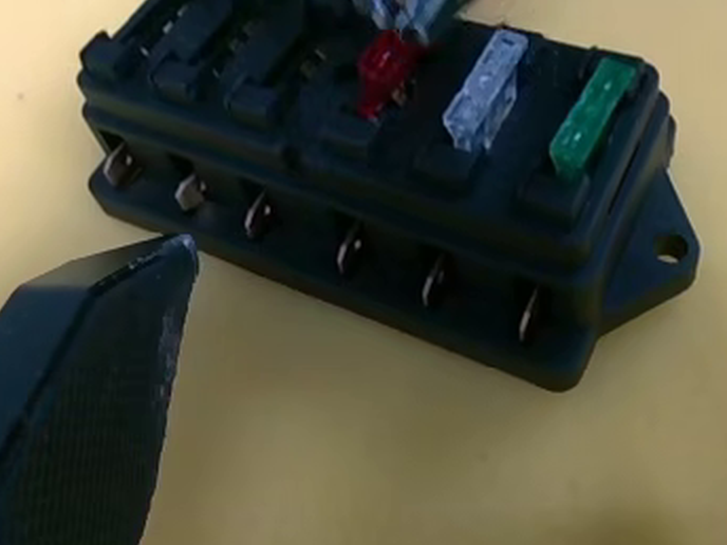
| the grey fuse at (x=487, y=89) z-depth | 12.1 centimetres |
| distance from camera to the red fuse at (x=387, y=66) | 12.6 centimetres |
| the fuse box at (x=379, y=170) camera range | 12.3 centimetres |
| measured distance pixel (x=53, y=412) to the grey fuse at (x=487, y=89) | 7.9 centimetres |
| the green fuse at (x=592, y=117) z distance from camera | 11.5 centimetres |
